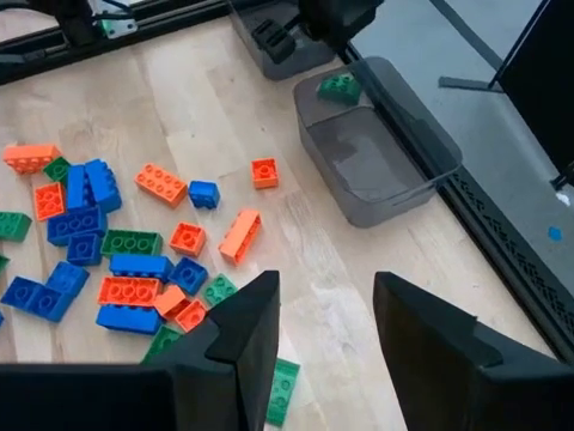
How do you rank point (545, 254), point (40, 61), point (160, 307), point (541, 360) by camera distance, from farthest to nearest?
point (545, 254) → point (40, 61) → point (160, 307) → point (541, 360)

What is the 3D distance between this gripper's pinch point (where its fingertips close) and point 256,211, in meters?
0.362

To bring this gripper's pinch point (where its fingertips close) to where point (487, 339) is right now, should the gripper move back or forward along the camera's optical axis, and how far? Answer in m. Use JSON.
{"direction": "back", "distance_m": 0.042}

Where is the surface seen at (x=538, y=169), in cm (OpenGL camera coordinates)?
(98.3, 18.0, -148.1)

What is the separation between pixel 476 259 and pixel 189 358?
0.472 metres

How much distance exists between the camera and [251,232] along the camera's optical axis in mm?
471

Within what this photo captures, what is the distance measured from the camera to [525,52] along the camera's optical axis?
147.5cm

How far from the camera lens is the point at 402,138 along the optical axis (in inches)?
21.10

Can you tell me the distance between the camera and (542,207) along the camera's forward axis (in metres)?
1.410

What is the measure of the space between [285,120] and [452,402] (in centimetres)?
53.4

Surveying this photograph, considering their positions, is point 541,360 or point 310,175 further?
point 310,175

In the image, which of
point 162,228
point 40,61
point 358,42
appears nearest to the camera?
point 162,228

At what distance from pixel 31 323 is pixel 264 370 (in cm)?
47.3

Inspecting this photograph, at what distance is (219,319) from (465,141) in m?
1.688

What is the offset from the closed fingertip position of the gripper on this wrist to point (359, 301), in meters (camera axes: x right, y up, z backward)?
(0.071, -0.079, -0.336)

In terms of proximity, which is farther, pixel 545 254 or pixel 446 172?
pixel 545 254

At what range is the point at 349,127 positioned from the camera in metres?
0.560

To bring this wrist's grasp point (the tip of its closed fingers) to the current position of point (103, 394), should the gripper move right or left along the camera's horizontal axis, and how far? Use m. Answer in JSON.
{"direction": "left", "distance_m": 0.029}

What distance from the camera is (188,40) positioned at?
2.163ft

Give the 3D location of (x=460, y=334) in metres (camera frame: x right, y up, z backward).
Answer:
(0.031, -0.021, -0.068)

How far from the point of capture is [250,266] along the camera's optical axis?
468mm

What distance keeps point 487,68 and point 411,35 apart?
0.388 meters

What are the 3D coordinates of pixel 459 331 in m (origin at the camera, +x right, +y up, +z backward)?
(0.032, -0.021, -0.070)

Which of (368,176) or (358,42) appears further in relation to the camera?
(358,42)

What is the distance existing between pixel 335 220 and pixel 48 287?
0.343 meters

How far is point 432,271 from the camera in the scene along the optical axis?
45.8 centimetres

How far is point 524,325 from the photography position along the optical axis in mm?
425
